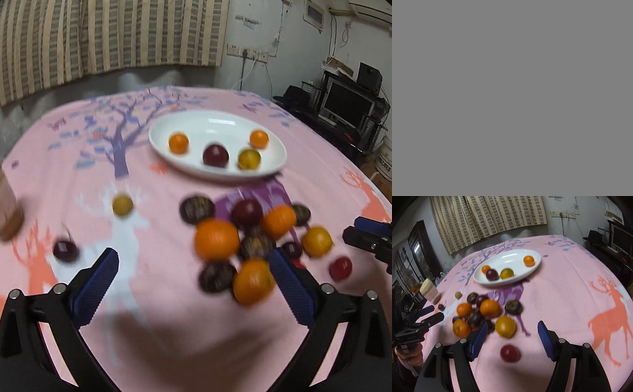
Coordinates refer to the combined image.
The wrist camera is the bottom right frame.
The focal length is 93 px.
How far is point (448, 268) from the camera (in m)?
1.29
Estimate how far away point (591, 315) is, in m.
0.13
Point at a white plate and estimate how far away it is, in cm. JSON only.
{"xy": [512, 259], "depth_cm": 38.2}
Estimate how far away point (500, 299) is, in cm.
24.0
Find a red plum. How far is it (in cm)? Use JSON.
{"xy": [510, 353], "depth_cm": 11.7}
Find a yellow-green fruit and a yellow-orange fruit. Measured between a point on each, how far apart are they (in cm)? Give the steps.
Yellow-green fruit: at (507, 273), depth ≈ 25.4 cm
Yellow-orange fruit: at (505, 326), depth ≈ 14.8 cm
Offset in the image plane ≈ 11.7 cm
Depth offset = 25.4 − 14.8 = 10.6 cm
Total distance = √(offset in the image plane² + depth offset²) = √(11.7² + 10.6²) = 15.8 cm
